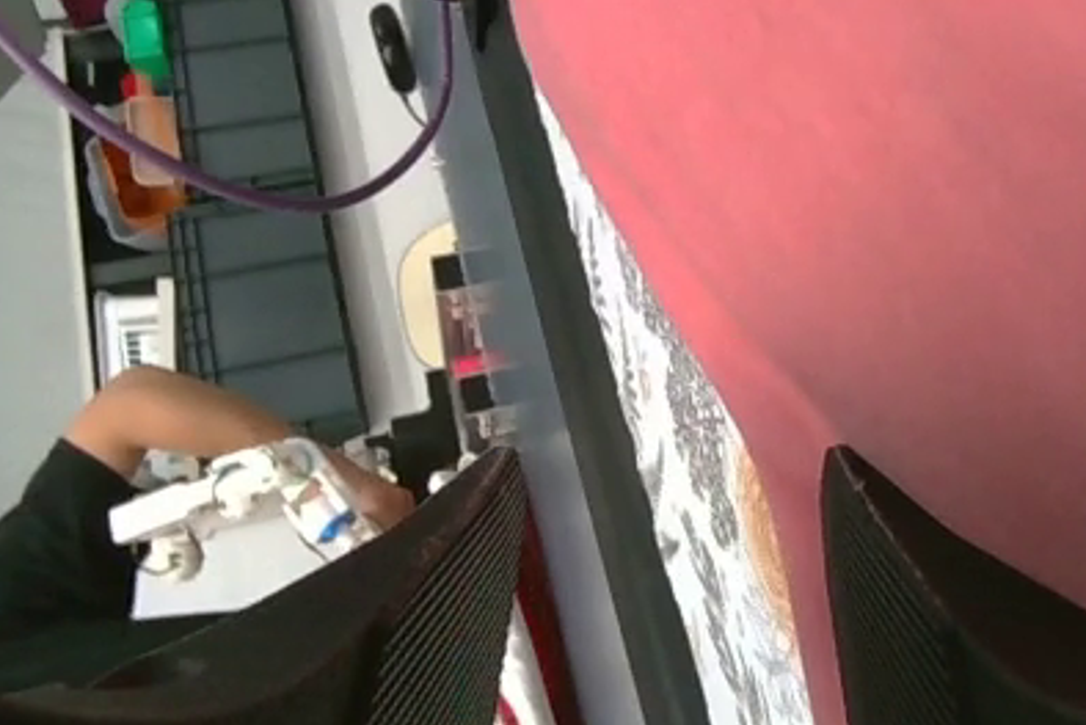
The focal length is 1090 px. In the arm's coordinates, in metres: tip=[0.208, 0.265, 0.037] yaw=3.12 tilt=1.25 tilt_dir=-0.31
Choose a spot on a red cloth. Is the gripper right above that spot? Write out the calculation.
Red cloth: at (1040, 70)
Spot straight below the gripper: (867, 424)
Gap right in the image ≈ 0.026 m
Gap up in the image ≈ 0.064 m
Image right, in the arm's axes = (cos(yaw), sin(yaw)) = (cos(3.12), sin(3.12)) = (-1.000, 0.022)
Image up, in the arm's axes = (-sin(yaw), cos(yaw)) = (-0.022, -1.000)
Move = gap right × image right + gap up × image up = 0.026 × (-1.000, 0.022) + 0.064 × (-0.022, -1.000) = (-0.027, -0.063) m
Target = tip + move = (0.208, 0.265) + (-0.027, -0.063) = (0.181, 0.202) m
Length of the move = √((-0.027)² + (-0.063)²) = 0.069 m
Lined up (within 0.02 m)? 0.069 ≥ 0.02, so no
